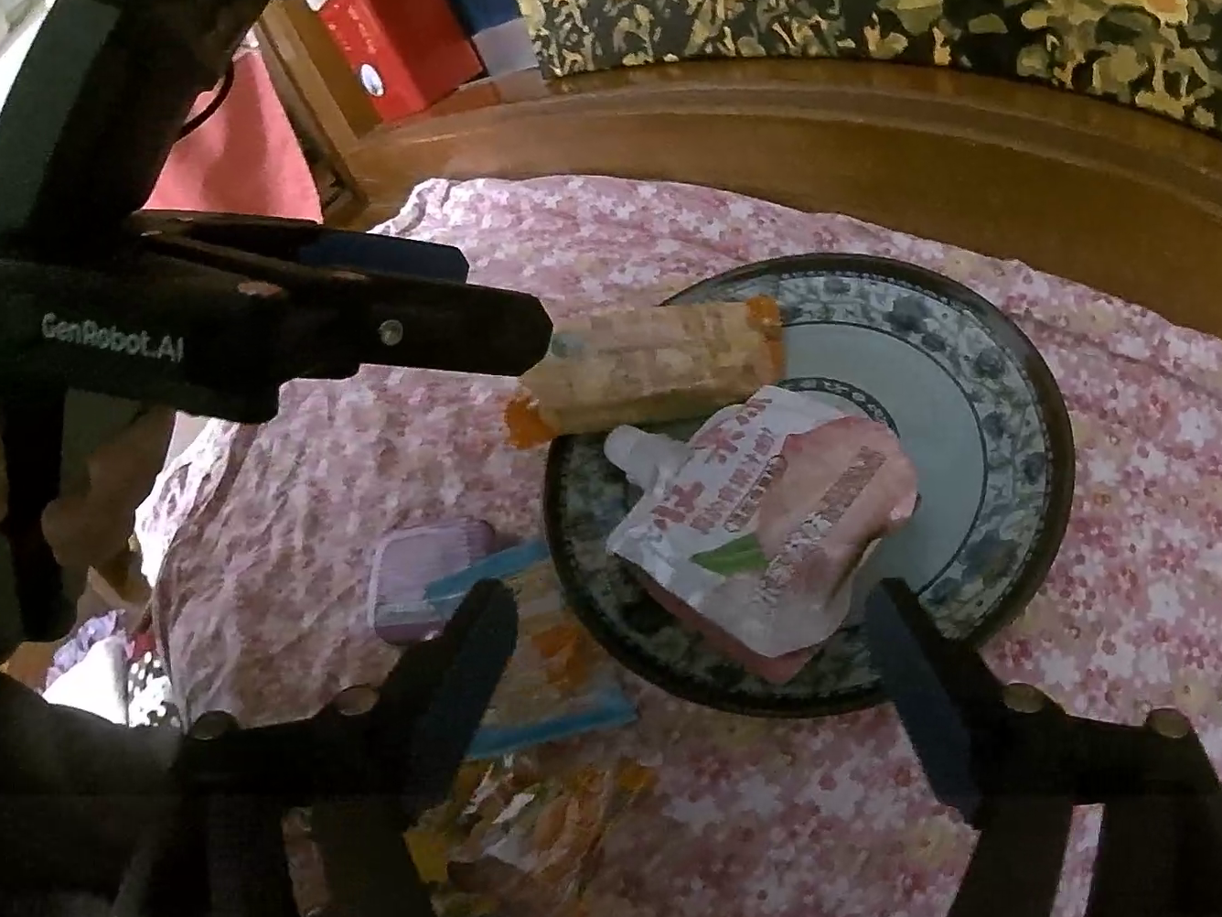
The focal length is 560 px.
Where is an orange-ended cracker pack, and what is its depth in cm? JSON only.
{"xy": [657, 372], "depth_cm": 19.4}
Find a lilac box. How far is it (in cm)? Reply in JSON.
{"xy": [419, 582], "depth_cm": 17.8}
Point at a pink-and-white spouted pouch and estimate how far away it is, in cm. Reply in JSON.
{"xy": [766, 527], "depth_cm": 13.7}
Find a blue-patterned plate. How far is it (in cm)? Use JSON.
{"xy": [995, 372], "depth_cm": 17.4}
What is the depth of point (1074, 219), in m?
0.157
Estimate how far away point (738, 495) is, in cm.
14.7
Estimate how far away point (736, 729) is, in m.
0.136
